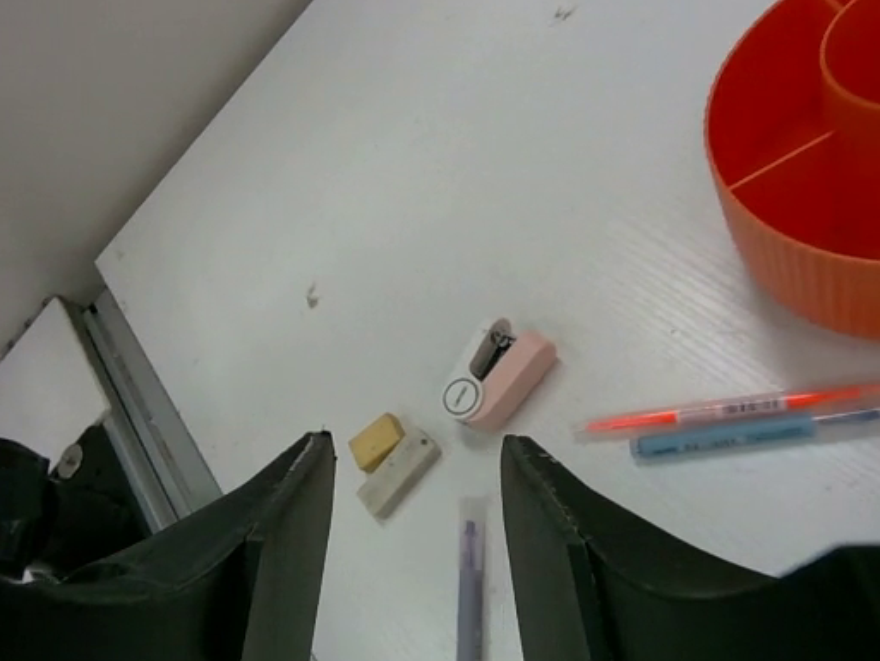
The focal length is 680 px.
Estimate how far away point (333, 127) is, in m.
0.565
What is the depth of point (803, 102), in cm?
31.8
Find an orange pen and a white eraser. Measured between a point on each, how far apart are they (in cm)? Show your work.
Orange pen: at (776, 400), depth ≈ 30.9 cm
White eraser: at (388, 485), depth ≈ 39.2 cm
Offset across the image ≈ 18.9 cm
Depth offset = 39.2 - 30.9 = 8.3 cm
Straight-line distance = √(offset across the image² + depth offset²) = √(18.9² + 8.3²) = 20.6 cm
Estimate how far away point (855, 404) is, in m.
0.295
